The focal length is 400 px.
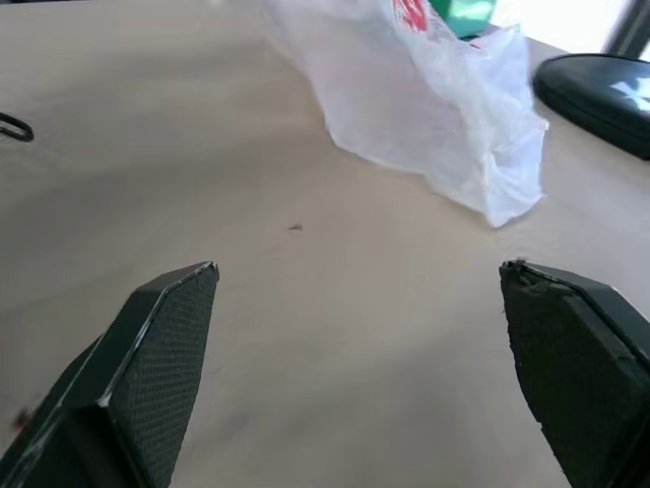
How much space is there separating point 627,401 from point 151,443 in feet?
0.24

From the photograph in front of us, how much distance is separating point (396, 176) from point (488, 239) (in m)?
0.08

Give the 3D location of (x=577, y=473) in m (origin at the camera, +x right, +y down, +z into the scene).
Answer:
(0.045, 0.040, 0.069)

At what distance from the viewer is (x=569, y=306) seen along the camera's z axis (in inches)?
2.84

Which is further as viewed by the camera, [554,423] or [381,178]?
[381,178]

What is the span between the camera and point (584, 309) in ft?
0.23

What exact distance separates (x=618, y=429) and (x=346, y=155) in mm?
266

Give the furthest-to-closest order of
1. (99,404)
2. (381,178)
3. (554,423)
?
(381,178)
(554,423)
(99,404)

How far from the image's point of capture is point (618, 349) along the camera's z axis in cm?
6.3

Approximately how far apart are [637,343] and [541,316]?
0.02m

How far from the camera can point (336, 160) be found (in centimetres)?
30.1

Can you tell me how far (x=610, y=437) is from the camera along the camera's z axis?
6.2 centimetres

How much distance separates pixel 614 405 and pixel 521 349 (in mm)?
28

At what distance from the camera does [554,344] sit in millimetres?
76

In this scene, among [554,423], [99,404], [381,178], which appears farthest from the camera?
[381,178]

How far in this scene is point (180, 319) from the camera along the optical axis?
0.257 feet

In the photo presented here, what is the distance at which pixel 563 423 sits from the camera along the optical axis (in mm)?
73

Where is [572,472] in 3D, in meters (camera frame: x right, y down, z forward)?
(0.045, 0.040, 0.070)

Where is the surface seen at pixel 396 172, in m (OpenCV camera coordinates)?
(0.057, -0.053, 0.295)

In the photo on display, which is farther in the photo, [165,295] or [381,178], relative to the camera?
[381,178]

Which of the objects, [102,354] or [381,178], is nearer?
[102,354]

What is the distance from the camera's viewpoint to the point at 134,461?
0.198ft
